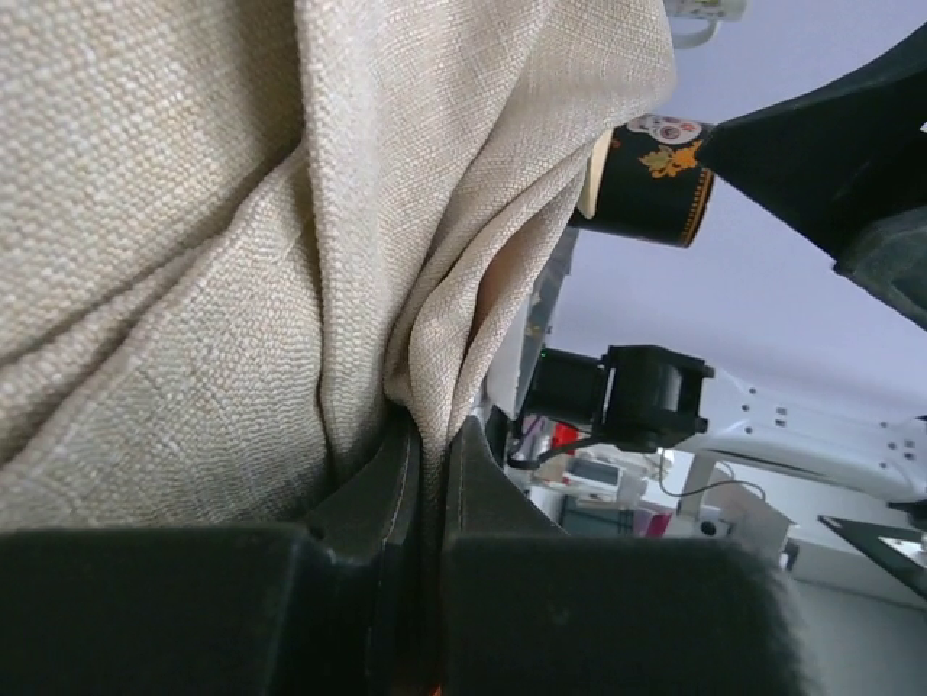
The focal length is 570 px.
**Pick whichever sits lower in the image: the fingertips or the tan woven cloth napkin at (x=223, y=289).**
The fingertips are lower in the image.

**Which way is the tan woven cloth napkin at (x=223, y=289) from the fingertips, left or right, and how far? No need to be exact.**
Roughly 1 in left for the tan woven cloth napkin at (x=223, y=289).

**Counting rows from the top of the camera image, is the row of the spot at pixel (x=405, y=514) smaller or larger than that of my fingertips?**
The row number is larger for the spot at pixel (x=405, y=514).

